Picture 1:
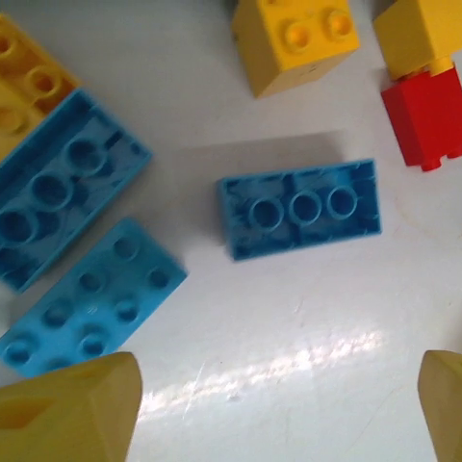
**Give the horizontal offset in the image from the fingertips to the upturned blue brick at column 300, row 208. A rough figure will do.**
1 cm right, roughly.

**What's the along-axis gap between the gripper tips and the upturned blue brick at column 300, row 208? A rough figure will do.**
7 cm ahead.

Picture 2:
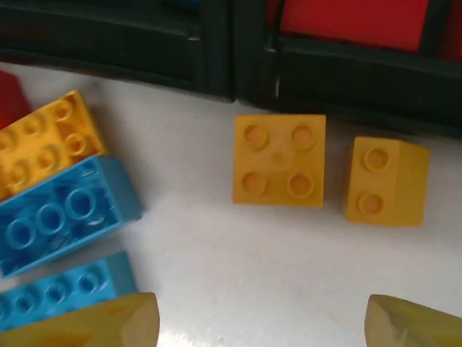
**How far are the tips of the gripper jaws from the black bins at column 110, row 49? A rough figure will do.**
I estimate 11 cm.

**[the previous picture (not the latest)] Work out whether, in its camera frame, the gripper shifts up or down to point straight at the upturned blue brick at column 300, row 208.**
It's up.

